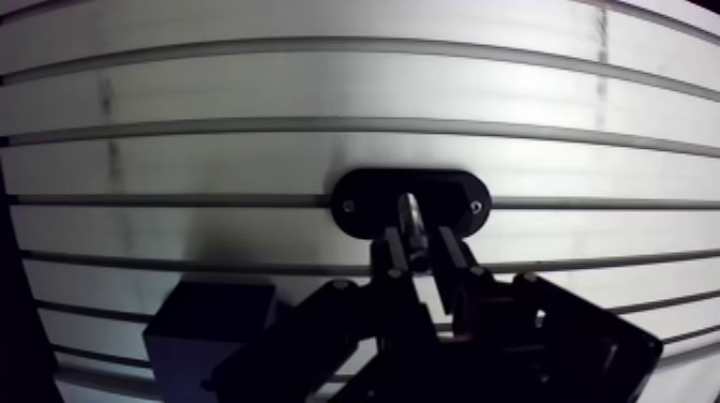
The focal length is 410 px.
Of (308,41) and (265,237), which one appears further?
(265,237)

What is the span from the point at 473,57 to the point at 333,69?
8.9cm

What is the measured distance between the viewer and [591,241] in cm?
27.8

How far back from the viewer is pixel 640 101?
0.801 ft

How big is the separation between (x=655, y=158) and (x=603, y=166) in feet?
0.185

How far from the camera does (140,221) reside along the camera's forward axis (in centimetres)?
27.1

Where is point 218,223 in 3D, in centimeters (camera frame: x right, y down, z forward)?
(-8.6, 1.2, 27.2)

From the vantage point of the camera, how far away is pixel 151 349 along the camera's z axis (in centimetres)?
22.2

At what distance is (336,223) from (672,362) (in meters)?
0.402

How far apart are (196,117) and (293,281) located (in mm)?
130

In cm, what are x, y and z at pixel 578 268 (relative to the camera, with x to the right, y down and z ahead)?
(18.7, 5.0, 28.8)

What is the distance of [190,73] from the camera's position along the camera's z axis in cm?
24.0

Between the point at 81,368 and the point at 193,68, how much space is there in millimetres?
303

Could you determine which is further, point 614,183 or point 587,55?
point 614,183

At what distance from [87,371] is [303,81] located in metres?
0.334

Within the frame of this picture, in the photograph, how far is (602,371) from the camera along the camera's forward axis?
9.4 cm

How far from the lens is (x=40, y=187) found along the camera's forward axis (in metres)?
0.261

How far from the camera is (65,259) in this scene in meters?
0.286

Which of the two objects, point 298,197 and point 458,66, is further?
point 298,197

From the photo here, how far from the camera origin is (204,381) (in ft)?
0.733

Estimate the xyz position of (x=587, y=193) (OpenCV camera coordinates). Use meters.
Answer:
(0.180, -0.009, 0.266)
